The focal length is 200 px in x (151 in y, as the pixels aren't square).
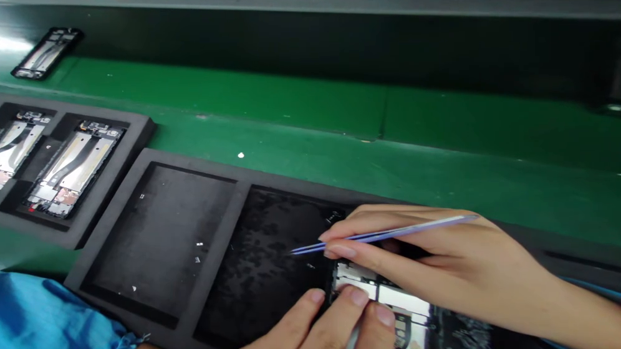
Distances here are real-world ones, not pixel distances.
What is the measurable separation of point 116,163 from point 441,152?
37.1cm

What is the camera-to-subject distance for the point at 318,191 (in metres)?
0.23

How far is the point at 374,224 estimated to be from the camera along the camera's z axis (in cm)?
17.7

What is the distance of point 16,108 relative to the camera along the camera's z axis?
12.4 cm

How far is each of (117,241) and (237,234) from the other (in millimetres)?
133

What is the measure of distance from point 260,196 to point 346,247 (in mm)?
95

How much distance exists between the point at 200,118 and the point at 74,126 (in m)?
0.18

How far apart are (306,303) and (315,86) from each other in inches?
13.67

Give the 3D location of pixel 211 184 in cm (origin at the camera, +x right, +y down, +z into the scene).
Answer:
(-10.1, 1.6, 20.9)

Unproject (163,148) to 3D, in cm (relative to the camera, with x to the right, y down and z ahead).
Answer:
(-17.1, -4.4, 20.7)

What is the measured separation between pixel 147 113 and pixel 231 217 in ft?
0.73

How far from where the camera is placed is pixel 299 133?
283mm

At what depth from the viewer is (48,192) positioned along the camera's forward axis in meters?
0.13

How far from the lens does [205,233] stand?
0.19 metres

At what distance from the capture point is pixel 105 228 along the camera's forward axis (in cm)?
13.6

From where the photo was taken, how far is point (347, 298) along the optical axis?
0.630 ft

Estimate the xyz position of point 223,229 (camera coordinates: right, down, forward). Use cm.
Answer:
(-7.4, 7.1, 18.2)

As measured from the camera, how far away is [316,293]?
0.632ft
